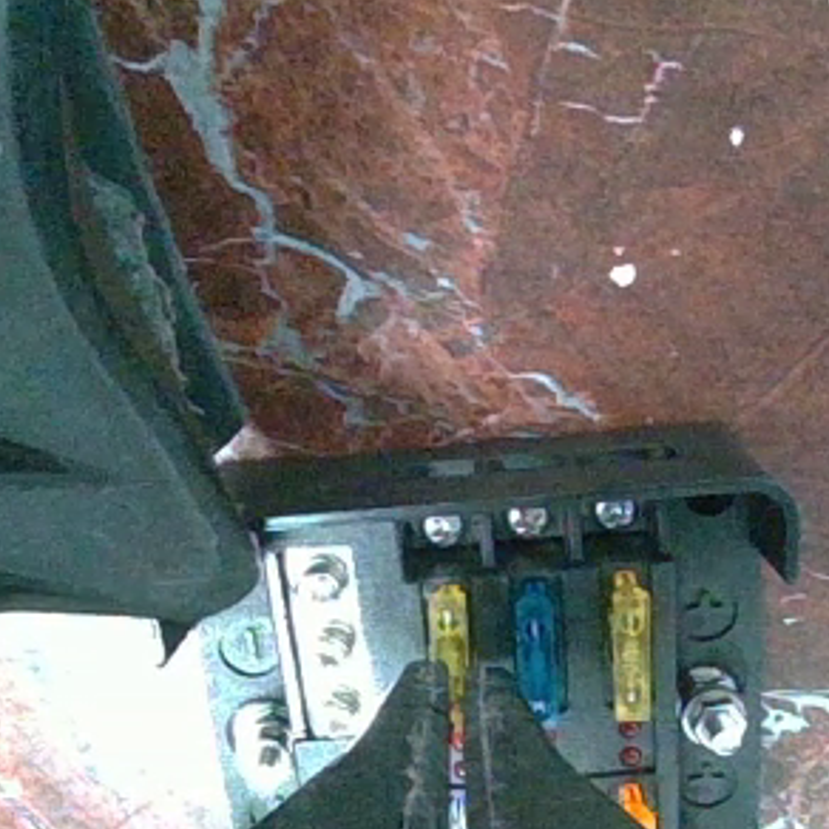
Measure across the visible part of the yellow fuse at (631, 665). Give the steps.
Real size ≈ 2.1 cm
Endpoints: (631, 572), (631, 722)
Apparent size = 722 - 572 = 150 px
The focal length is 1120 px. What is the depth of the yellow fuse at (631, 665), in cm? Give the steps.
Distance = focal length * real size / apparent size = 1120 * 2.1 / 150 = 15.7 cm
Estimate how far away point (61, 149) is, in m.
0.081
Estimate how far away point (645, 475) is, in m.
0.149
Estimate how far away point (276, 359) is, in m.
0.170
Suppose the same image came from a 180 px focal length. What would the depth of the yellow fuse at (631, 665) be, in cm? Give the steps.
Distance = focal length * real size / apparent size = 180 * 2.1 / 150 = 2.5 cm
